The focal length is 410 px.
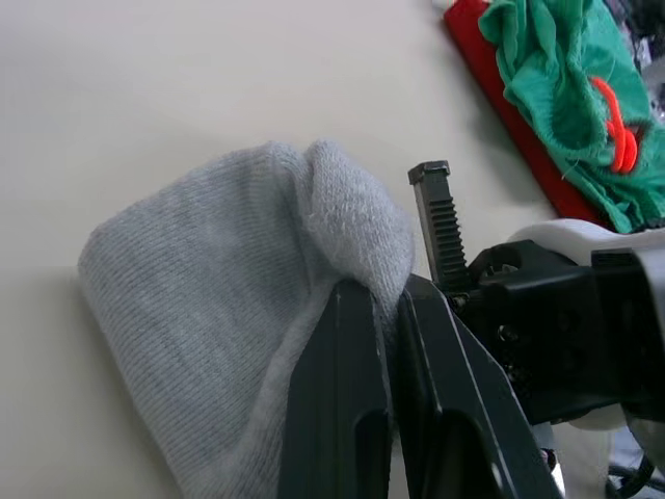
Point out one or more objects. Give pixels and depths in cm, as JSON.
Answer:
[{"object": "socks", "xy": [208, 312], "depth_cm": 9.4}]

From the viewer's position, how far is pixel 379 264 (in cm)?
7.9

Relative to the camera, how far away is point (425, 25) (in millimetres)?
311

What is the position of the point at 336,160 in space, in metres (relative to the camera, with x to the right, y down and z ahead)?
(0.001, -0.020, 0.094)

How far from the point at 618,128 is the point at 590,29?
3.25 inches

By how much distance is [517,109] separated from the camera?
1.015ft

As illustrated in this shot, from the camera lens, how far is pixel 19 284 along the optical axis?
10.3 centimetres

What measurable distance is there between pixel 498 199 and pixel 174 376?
25.5cm

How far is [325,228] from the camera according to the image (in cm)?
8.6

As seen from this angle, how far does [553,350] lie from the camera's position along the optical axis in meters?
0.099

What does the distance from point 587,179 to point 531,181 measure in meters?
0.039

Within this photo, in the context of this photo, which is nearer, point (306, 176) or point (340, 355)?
point (340, 355)

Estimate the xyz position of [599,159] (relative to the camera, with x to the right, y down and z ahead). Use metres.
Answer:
(0.191, -0.064, 0.288)

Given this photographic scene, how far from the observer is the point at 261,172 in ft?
0.336

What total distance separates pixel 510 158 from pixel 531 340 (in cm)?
25.0

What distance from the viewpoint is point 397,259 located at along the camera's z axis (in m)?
0.082

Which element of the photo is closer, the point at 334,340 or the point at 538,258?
the point at 334,340

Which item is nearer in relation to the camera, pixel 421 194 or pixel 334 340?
pixel 334 340
